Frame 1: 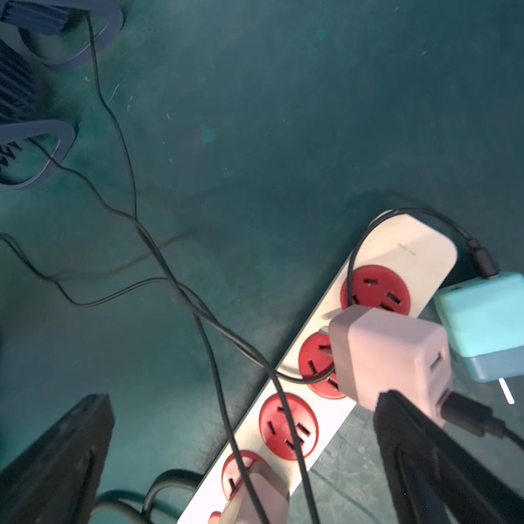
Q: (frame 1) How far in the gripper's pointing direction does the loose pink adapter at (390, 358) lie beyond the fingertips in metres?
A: Around 0.04 m
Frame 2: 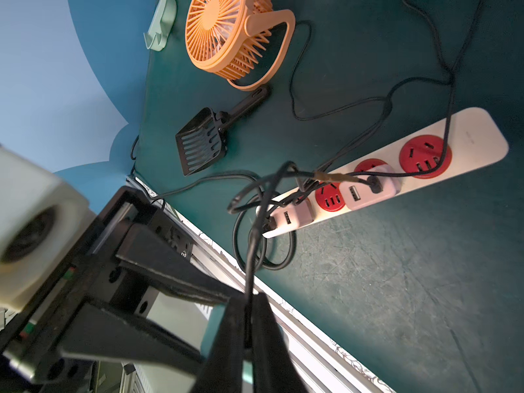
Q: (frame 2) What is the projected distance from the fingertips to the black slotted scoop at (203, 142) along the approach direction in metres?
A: Around 0.36 m
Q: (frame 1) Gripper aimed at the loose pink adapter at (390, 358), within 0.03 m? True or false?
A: False
